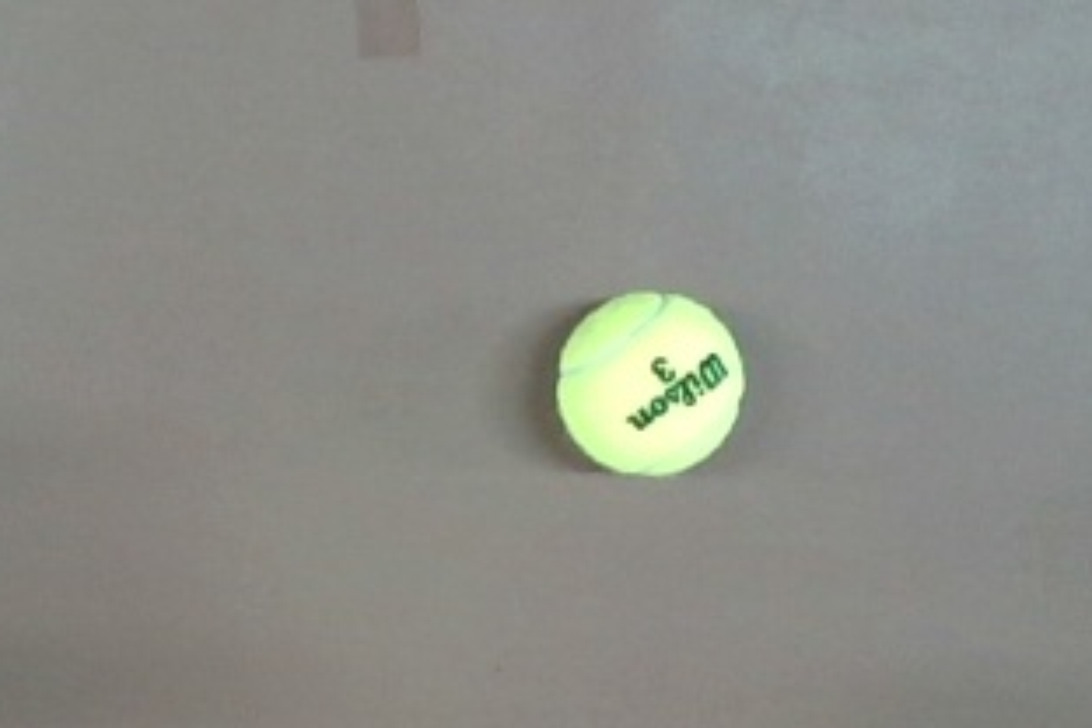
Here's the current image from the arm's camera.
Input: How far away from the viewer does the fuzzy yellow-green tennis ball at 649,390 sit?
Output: about 48.2 cm
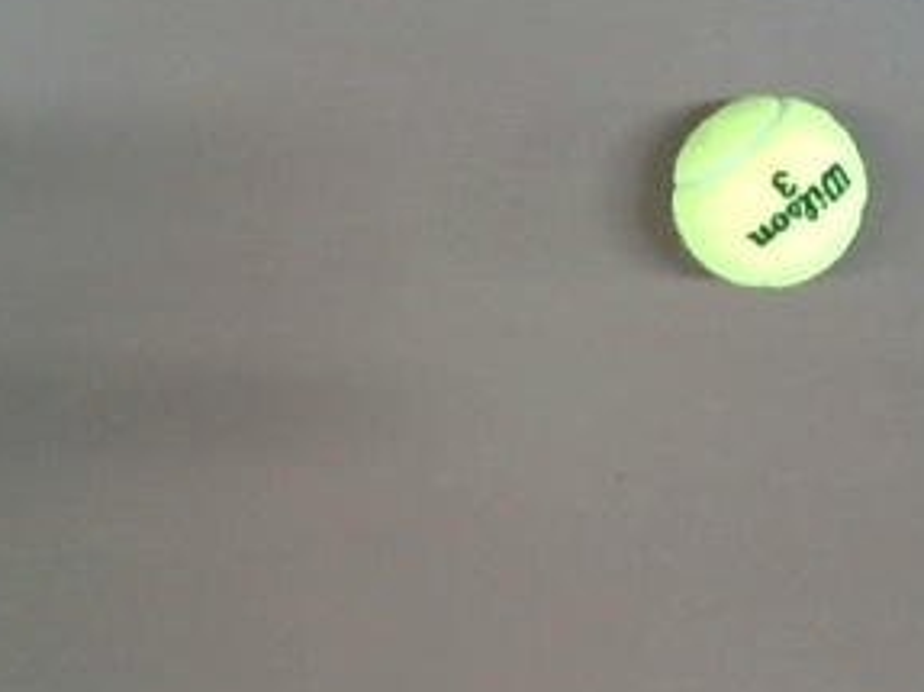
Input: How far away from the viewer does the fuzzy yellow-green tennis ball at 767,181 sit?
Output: about 42.2 cm
